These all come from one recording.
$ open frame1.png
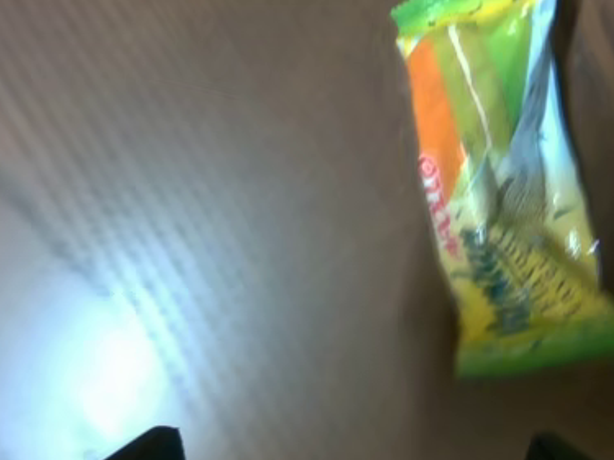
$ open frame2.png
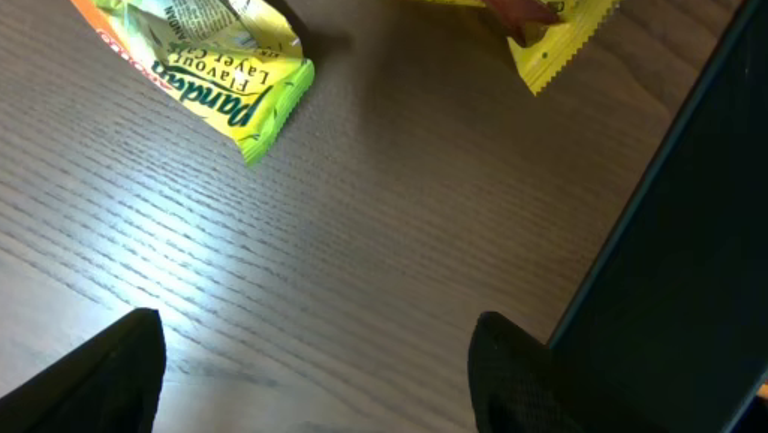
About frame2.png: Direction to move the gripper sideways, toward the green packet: left.
